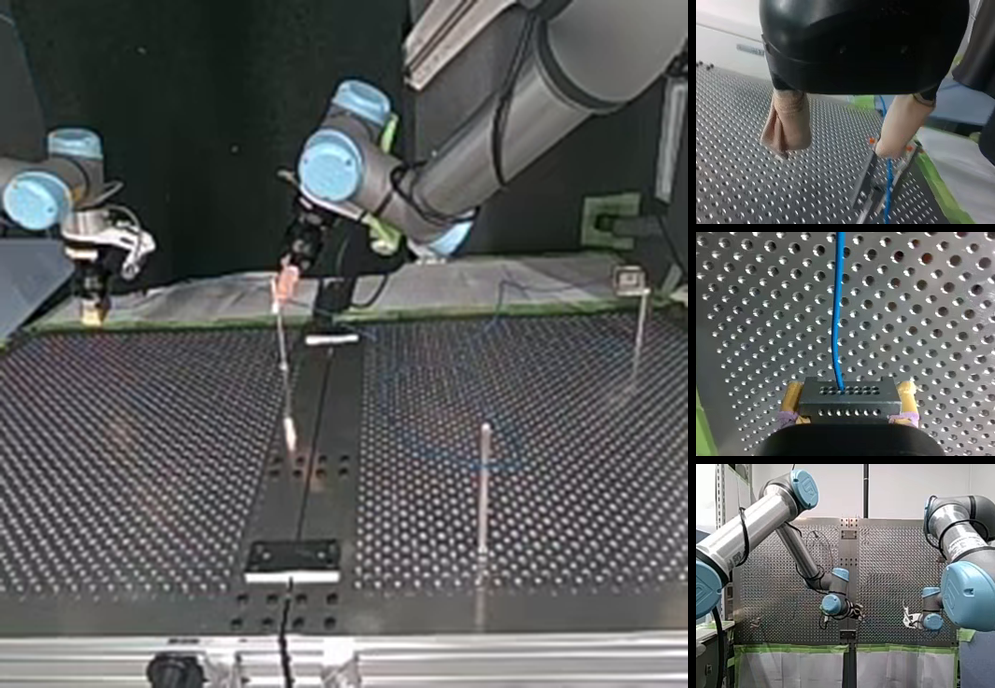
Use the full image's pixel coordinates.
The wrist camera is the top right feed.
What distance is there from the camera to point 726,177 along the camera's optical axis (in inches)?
14.02

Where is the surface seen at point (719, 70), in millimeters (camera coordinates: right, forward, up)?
(-341, 761, 113)

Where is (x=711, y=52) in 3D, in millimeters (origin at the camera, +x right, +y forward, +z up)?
(-553, 1159, 245)

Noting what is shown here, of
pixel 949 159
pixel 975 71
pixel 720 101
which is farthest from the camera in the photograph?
pixel 975 71

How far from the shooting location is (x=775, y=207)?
0.334 meters

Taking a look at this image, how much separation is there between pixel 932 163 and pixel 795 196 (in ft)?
1.170

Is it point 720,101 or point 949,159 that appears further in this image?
point 949,159

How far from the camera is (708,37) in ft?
3.767

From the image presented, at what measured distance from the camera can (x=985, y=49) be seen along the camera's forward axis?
130.9 centimetres

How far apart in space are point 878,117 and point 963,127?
1.086 ft

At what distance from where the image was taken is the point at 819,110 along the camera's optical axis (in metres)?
0.708

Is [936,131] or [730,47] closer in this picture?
[936,131]

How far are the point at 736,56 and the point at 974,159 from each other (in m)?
0.968

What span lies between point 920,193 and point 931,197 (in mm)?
17

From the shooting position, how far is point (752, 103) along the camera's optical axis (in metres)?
0.617

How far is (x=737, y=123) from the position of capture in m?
0.503

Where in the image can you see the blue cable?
[887,186]

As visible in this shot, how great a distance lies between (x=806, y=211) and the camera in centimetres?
34.6
